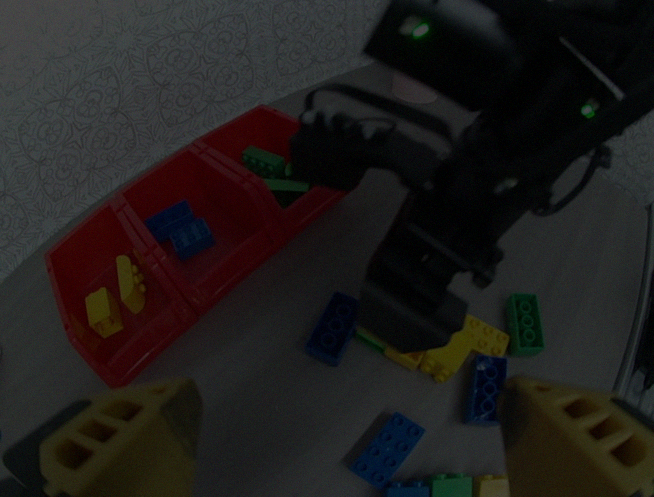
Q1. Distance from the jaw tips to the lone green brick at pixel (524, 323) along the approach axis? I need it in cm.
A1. 16.5

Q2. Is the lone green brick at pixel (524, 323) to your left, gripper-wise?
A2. no

